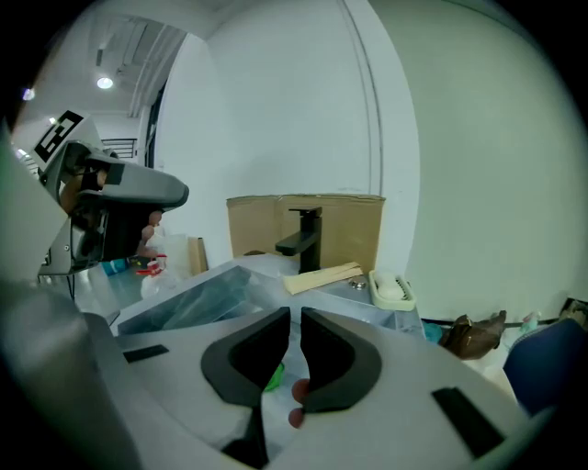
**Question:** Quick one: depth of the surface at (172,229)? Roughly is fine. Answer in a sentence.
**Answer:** The distance from the camera to the surface at (172,229) is 115 centimetres.

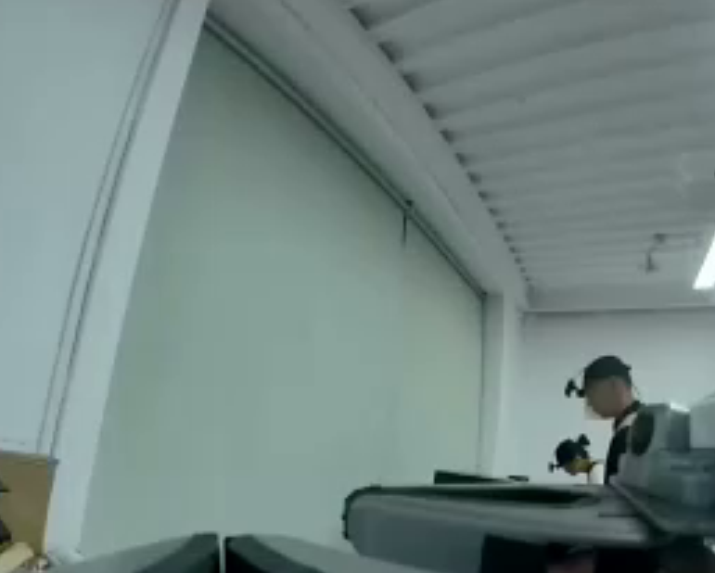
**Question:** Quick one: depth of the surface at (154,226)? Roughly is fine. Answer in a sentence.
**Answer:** The distance from the camera to the surface at (154,226) is 115 centimetres.

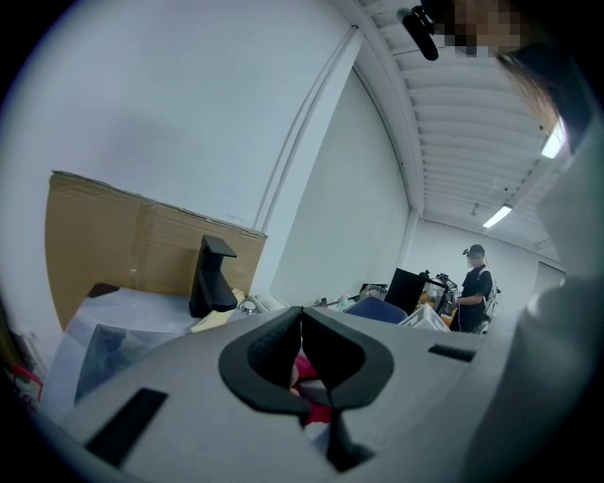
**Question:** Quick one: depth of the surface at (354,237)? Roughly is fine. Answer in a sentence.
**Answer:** The distance from the camera to the surface at (354,237) is 129 centimetres.

